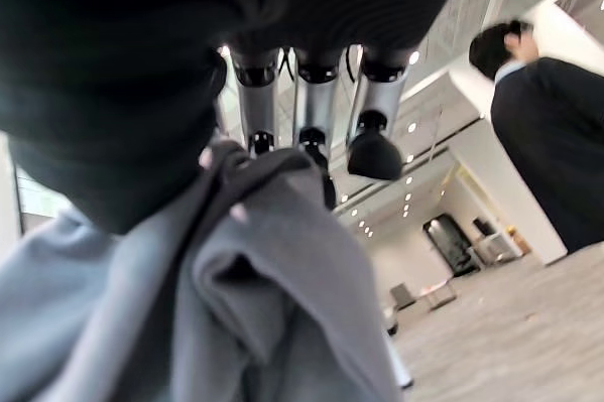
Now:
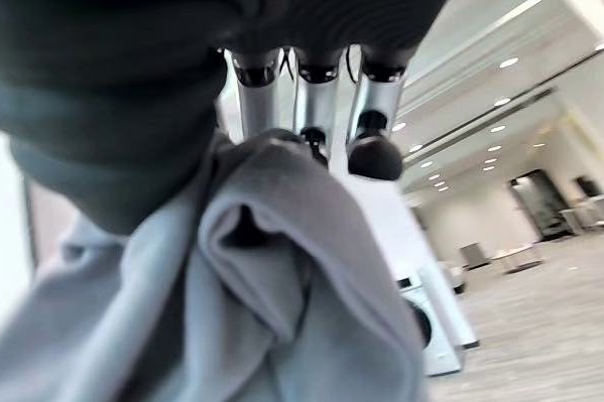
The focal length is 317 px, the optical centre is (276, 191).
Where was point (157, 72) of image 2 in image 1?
on the gripper
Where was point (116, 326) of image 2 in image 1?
moved
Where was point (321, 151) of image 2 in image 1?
on the gripper
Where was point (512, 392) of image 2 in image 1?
out of view
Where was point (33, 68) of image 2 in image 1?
on the gripper
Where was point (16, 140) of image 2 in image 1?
on the gripper
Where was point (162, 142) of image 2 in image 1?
on the gripper
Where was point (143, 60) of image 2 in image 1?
on the gripper
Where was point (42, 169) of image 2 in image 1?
on the gripper
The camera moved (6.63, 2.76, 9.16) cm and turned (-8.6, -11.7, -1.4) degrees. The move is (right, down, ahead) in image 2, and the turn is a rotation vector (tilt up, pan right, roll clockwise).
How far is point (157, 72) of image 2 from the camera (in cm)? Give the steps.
In image 1: it moves with the camera, so can't triangulate
Estimated depth ≈ 5.6 cm
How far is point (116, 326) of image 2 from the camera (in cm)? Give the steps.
In image 1: it moved, so can't triangulate
Estimated depth ≈ 6.3 cm
